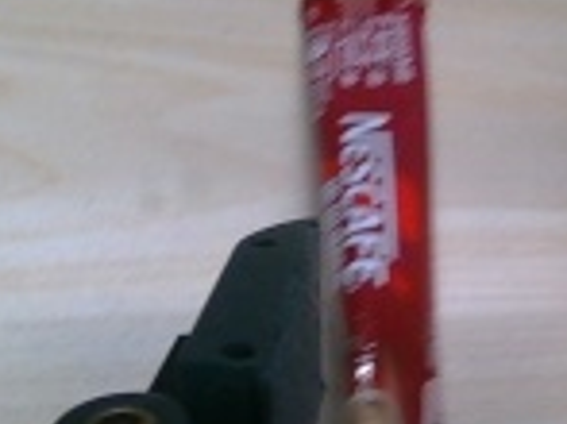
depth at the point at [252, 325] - 81 millimetres.
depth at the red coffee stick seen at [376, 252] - 128 millimetres.
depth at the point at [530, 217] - 157 millimetres.
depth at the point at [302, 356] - 88 millimetres.
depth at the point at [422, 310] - 128 millimetres.
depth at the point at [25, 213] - 148 millimetres.
